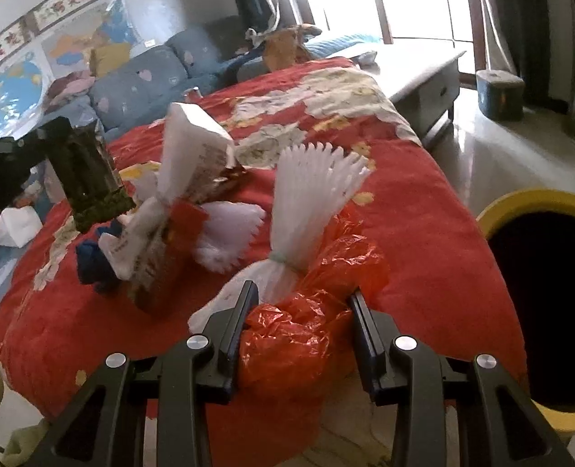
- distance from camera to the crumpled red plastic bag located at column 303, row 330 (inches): 3.7
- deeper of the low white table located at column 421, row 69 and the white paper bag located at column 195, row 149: low white table
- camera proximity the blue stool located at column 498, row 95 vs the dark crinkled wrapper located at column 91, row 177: dark crinkled wrapper
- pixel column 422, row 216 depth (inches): 7.2
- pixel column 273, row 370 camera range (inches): 3.2
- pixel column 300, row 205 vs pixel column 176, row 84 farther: pixel column 176, row 84
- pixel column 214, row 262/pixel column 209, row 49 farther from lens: pixel column 209, row 49
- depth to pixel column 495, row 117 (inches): 45.1
